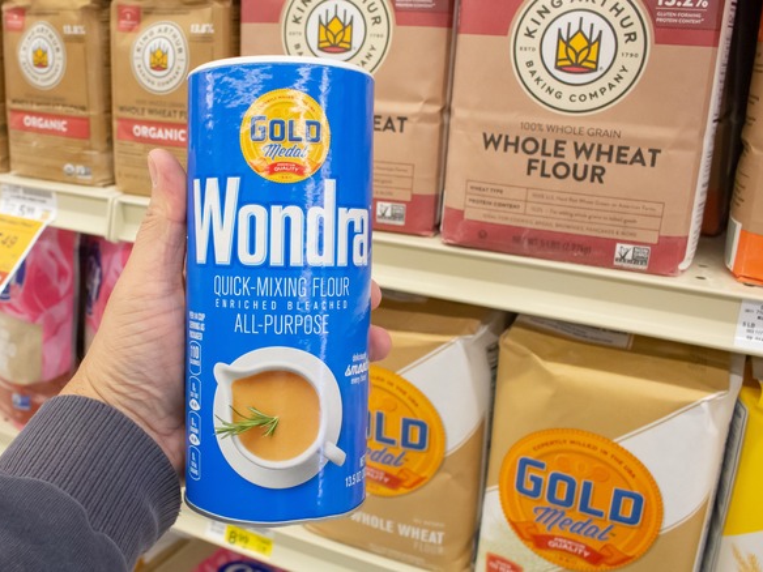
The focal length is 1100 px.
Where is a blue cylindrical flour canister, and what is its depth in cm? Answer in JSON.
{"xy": [280, 287], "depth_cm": 46.0}
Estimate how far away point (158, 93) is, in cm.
66.7
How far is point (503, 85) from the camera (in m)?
0.544
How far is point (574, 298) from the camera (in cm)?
54.9
